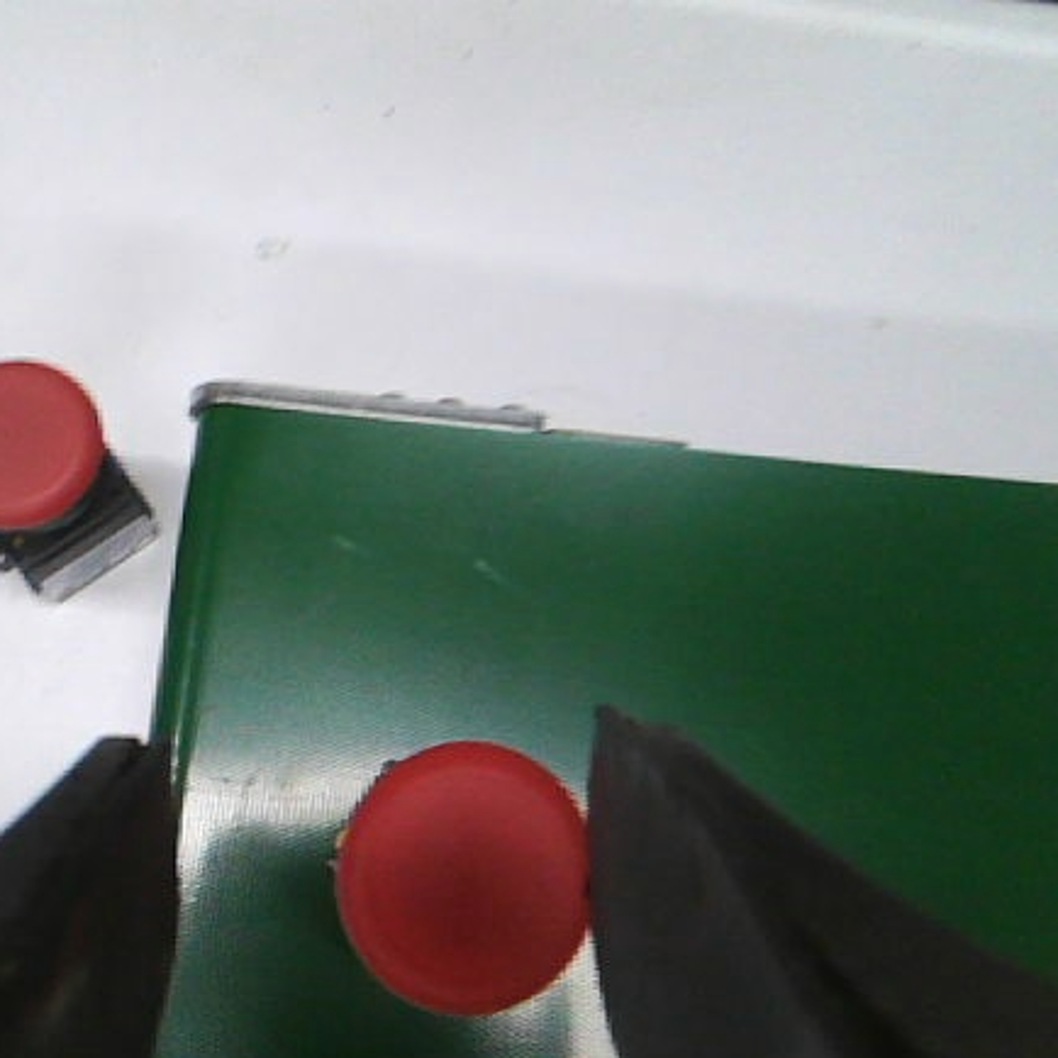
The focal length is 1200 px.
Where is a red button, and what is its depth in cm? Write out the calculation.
Pixel: (466, 881)
Endpoints: (461, 742), (461, 1017)
Span in pixels = 1017 - 742 = 275 px
Actual span: about 3.1 cm
Distance from the camera = focal length * actual span / span in pixels = 1200 * 3.1 / 275 = 13.5 cm
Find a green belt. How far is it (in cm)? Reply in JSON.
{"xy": [815, 661], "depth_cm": 26.0}
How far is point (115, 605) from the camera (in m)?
0.329
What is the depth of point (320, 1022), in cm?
23.9
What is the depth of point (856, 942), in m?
0.077
